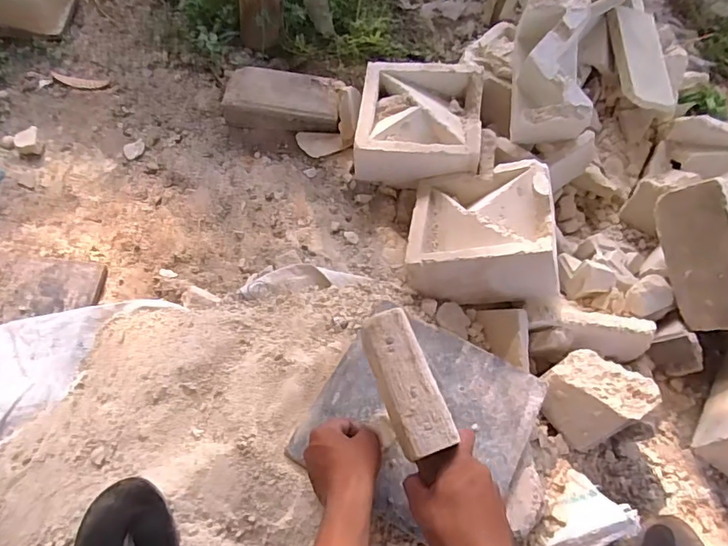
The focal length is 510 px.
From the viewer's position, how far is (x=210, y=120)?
0.96m

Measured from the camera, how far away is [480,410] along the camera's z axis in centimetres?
64.6

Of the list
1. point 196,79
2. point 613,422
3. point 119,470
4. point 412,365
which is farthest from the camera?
point 196,79

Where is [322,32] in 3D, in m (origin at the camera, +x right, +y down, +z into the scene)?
(-0.086, -0.490, 1.057)

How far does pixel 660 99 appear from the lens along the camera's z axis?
3.032 ft

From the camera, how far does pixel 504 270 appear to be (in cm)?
71.5

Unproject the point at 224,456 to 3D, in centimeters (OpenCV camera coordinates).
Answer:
(-16.1, 21.2, 58.1)

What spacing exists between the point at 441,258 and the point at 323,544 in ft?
1.41

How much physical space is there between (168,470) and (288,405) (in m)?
0.15

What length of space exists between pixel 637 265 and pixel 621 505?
1.288 feet

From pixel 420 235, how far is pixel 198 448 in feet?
1.39

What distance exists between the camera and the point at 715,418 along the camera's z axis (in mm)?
712

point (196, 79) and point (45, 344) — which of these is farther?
point (196, 79)

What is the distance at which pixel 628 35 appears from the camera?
0.95 m

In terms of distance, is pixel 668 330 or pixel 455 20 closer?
pixel 668 330

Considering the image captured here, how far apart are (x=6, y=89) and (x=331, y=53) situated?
641mm

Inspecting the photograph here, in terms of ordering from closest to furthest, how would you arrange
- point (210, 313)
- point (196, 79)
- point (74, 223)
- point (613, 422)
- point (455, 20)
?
1. point (613, 422)
2. point (210, 313)
3. point (74, 223)
4. point (196, 79)
5. point (455, 20)

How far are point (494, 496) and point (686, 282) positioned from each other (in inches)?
18.80

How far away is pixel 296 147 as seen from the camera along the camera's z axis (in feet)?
3.06

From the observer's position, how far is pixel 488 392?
2.176ft

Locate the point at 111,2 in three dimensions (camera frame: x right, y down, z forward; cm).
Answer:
(-57.7, -61.7, 115.2)

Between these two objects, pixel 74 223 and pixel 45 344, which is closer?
pixel 45 344

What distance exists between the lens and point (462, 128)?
850mm
